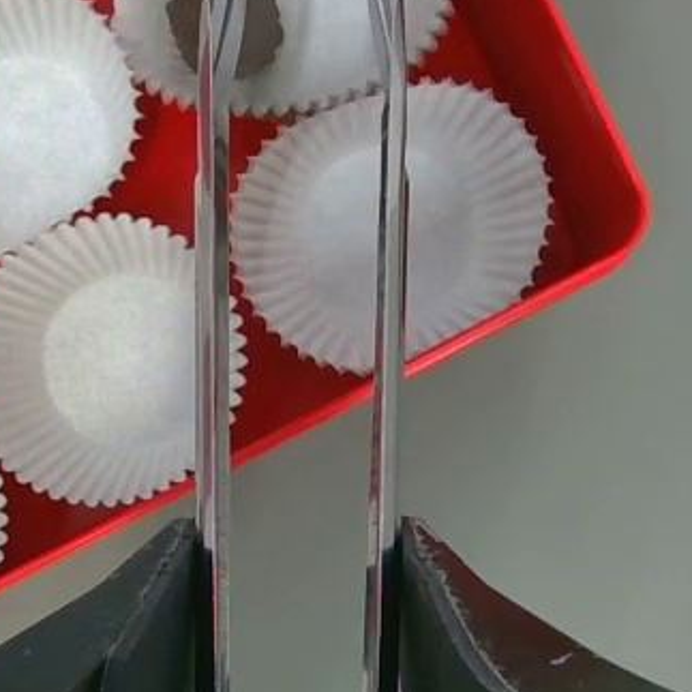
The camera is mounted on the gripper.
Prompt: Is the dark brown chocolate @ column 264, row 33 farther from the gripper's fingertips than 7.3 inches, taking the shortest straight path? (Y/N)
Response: N

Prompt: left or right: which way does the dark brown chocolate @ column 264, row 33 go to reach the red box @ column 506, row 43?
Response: right

